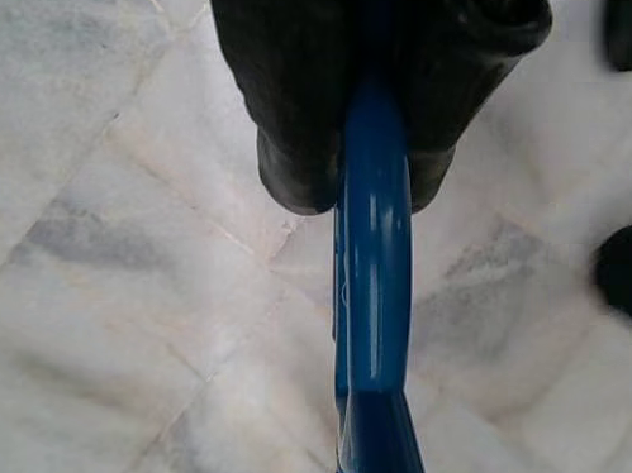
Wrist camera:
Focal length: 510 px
How far off is the surface at (362, 281) from whoever took this picture? Roughly is fine. Use a full sentence.
The surface at (362, 281) appears at a camera distance of 0.07 m.
what depth is the surface at (630, 99) at
Roughly is fine. Use a full sentence.
The estimated depth of the surface at (630, 99) from the camera is 0.61 m.
Tell me the distance from the camera to the surface at (74, 103). Roughly is fine. Use a full sentence.
The range from the camera to the surface at (74, 103) is 0.64 m.
Looking at this photo, what's the depth of the surface at (103, 132)? Roughly is fine. Use a full sentence.
Measured from the camera, the surface at (103, 132) is 0.65 m away.
If I'm looking through this camera, how far away is the surface at (445, 311)? Roughly is fine. Use a full sentence.
The photo places the surface at (445, 311) at a depth of 0.67 m.
